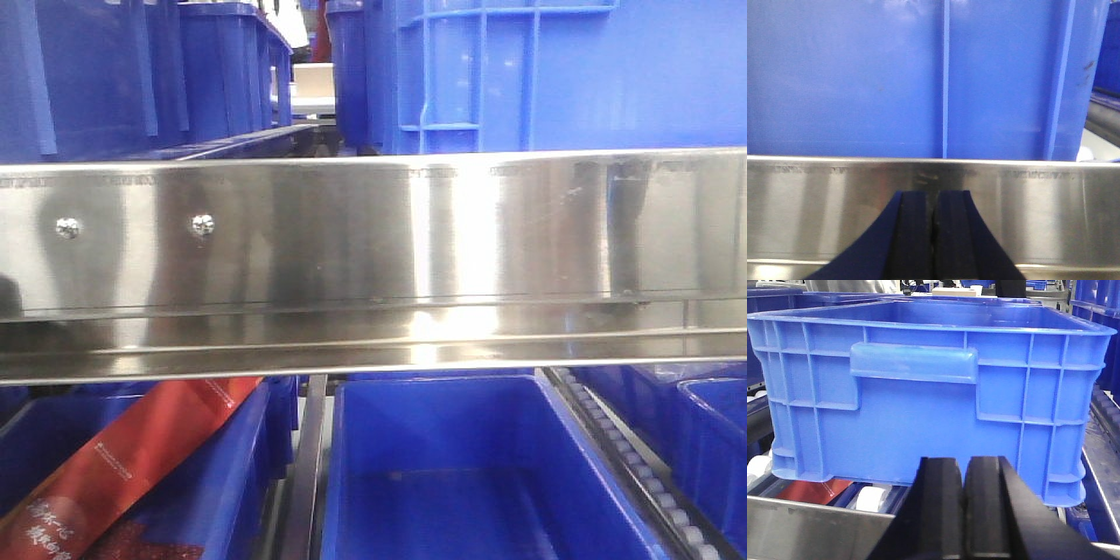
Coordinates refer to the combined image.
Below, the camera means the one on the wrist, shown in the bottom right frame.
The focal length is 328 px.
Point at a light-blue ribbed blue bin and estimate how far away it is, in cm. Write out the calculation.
Location: (927, 383)
Edge pixels: (764, 375), (1089, 408)
Span in pixels = sqrt((1089 - 764)^2 + (408 - 375)^2) = 327 px
Real span: about 28.6 cm
Depth = focal length * real span / span in pixels = 328 * 28.6 / 327 = 28.7 cm
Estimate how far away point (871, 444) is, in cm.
30.7
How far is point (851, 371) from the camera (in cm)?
26.5
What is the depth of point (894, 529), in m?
0.076
